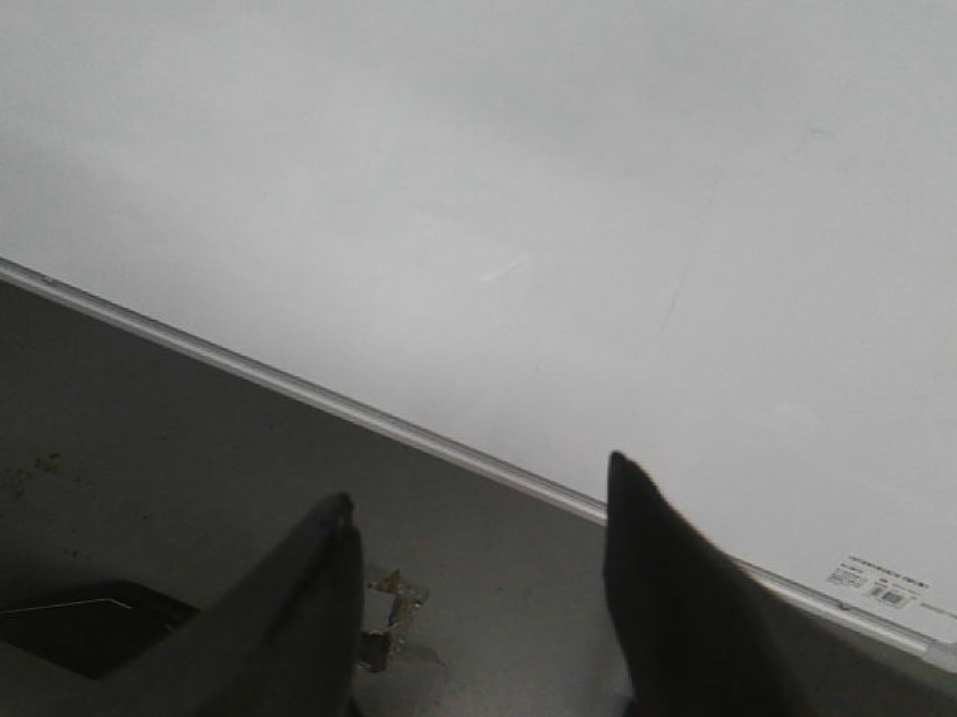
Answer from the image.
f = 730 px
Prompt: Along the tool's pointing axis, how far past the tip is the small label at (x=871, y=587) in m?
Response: 0.223 metres

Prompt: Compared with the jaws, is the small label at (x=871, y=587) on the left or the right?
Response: Right

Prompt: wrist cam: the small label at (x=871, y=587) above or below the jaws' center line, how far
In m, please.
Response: Down by 0.191 metres

